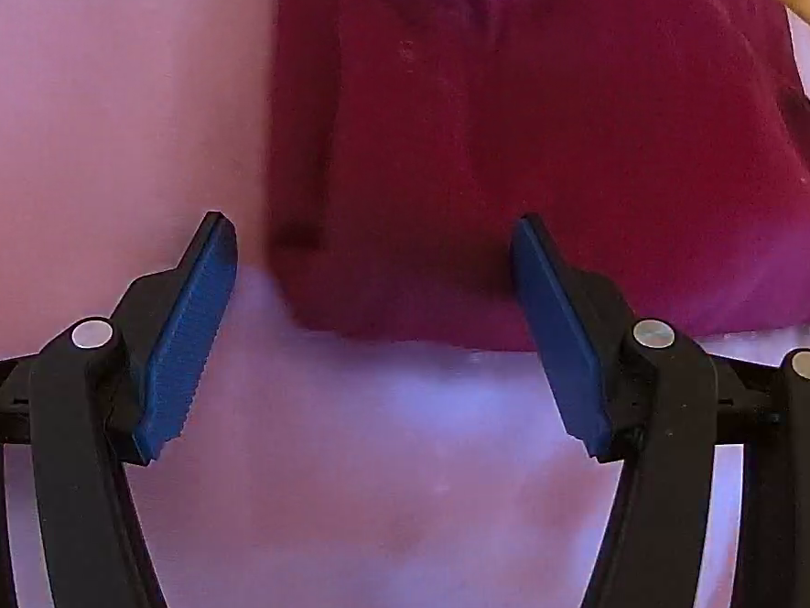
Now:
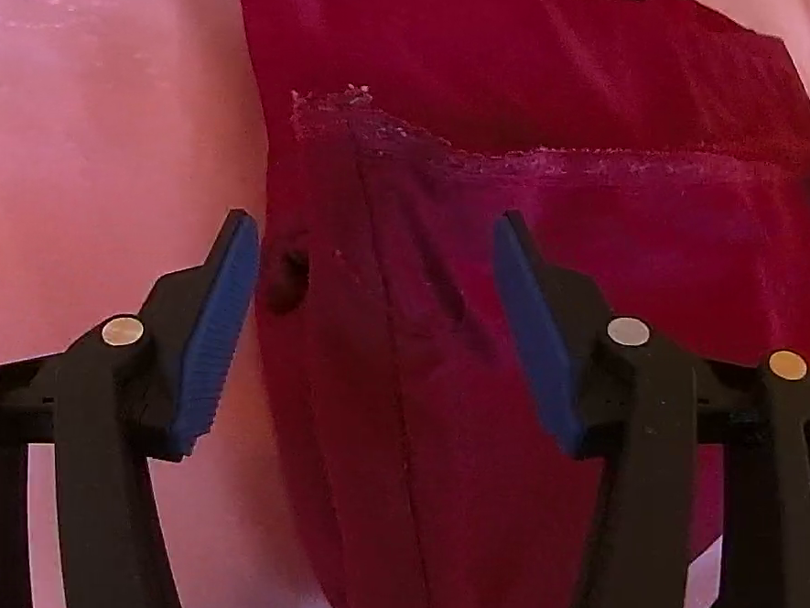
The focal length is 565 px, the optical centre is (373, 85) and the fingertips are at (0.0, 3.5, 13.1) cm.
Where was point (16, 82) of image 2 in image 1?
out of view
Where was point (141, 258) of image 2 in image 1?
[82, 247]
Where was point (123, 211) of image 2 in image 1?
[66, 173]
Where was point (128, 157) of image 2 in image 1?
[87, 97]
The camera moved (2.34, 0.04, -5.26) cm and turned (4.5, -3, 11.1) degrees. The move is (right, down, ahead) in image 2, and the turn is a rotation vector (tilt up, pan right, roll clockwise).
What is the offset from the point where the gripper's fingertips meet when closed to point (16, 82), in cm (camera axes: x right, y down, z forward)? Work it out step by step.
In image 1: out of view, so can't triangulate
Depth ≈ 17.7 cm
Right of the camera ≈ -13.1 cm
Down from the camera ≈ -0.1 cm
From the fingertips = (right, down, depth) - fingertips = (-13.1, -0.1, 17.7) - (0.0, 3.5, 13.1) = (-13.1, -3.6, 4.6) cm
Between the fingers? no
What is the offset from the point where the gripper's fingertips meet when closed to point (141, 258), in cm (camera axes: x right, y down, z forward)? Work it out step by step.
In image 1: (82, 247)
Lens distortion: significant, but it mostly cancels in the depth
Corrected for the turn = (82, 247) rotated by (-4.5, 3, -11.1) degrees = (151, 343)
Shift in y = 343 - 258 = 85 px
Pixels from centre = 343 - 85 = 258 px
Depth = (focal length × move down - pixels from centre × move ahead) / shift = (565 × 0.04 - 258 × (-5.26)) / 85 = (22.6 - (-1357.08)) / 85 = 1379.68 / 85 = 16.2 cm
Right of the camera ≈ -7.3 cm
Down from the camera ≈ 5.5 cm
From the fingertips = (right, down, depth) - fingertips = (-7.3, 5.5, 16.2) - (0.0, 3.5, 13.1) = (-7.3, 2.0, 3.1) cm
Between the fingers? no
